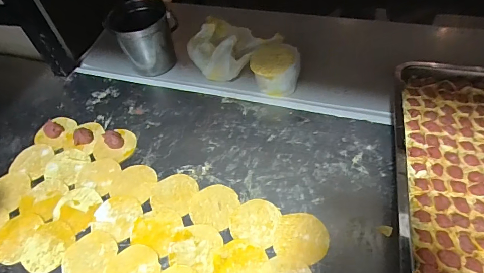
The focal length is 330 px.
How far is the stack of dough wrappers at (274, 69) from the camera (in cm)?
69.6
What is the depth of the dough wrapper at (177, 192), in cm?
58.0
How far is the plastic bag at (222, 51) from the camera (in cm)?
74.6
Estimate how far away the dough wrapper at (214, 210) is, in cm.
56.0
